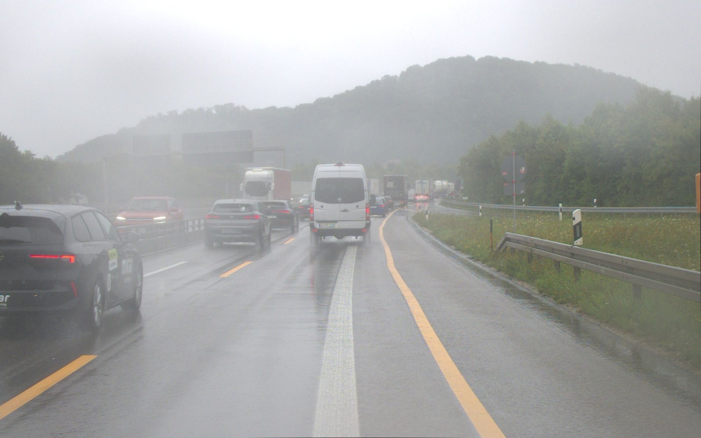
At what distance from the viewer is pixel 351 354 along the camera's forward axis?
40.5 ft

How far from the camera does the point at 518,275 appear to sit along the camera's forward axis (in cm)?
2489

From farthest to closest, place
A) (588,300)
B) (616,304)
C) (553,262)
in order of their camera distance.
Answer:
(553,262) > (588,300) > (616,304)

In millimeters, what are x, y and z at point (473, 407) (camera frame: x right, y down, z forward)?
(906, 1392, 9064)

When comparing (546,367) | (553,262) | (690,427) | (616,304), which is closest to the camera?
(690,427)

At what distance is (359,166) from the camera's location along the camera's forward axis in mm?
39417

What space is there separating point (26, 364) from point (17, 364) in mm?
91

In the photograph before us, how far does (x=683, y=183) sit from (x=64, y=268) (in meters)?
69.3

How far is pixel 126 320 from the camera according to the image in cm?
1301

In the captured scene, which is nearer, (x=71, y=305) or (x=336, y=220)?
(x=71, y=305)

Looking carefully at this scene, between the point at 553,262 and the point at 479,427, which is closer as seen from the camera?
the point at 479,427

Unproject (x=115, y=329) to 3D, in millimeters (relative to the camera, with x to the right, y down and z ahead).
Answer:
(-2404, 1177, 12953)

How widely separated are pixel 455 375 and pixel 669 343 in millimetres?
3492

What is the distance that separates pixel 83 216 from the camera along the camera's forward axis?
13.0 meters

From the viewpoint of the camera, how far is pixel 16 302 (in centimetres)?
1273

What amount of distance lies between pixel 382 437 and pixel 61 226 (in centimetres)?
602

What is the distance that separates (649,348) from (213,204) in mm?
24907

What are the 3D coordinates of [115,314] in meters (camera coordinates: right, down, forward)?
(-2.42, 1.03, 13.04)

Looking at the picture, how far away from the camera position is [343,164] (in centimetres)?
3944

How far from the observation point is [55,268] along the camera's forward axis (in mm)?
12868

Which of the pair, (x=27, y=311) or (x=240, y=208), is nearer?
(x=27, y=311)

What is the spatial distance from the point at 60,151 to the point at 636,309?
23.4 feet

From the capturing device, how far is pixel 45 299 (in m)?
12.8
